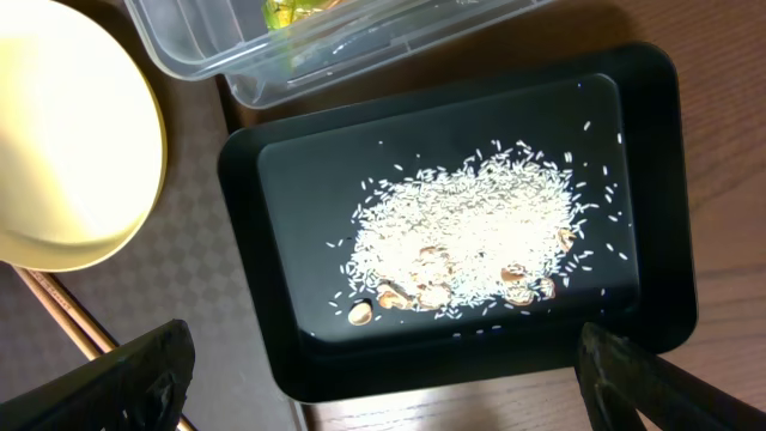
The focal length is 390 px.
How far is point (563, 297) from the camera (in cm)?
27.4
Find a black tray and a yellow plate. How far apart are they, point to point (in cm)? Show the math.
Black tray: pixel (293, 192), depth ≈ 27.5 cm
Yellow plate: pixel (80, 120), depth ≈ 27.6 cm
Offset across the image ≈ 16.3 cm
Depth offset = 27.6 - 27.5 = 0.1 cm
Distance = √(offset across the image² + depth offset²) = √(16.3² + 0.1²) = 16.3 cm
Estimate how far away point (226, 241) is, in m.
0.28
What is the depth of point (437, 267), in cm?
27.5
